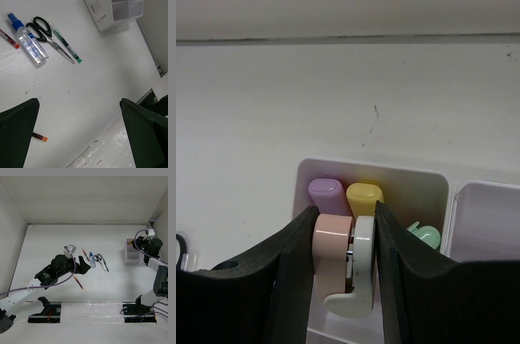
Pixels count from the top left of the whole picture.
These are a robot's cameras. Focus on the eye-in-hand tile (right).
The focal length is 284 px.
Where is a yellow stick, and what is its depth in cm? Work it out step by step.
Location: (364, 195)
Opposite edges: (349, 202), (383, 194)
Size in pixels = √((383 - 349)² + (202 - 194)²) = 35 px
True size ≈ 2.3 cm
Distance from the camera = focal length · true size / size in pixels = 284 · 2.3 / 35 = 18.7 cm
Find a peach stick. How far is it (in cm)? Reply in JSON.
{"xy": [330, 247], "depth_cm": 12.0}
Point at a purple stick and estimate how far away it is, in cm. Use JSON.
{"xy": [325, 194], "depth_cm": 18.4}
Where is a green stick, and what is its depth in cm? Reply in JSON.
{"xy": [426, 235], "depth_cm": 15.7}
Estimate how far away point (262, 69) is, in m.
0.438
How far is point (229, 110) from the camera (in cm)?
41.2
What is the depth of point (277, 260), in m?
0.078
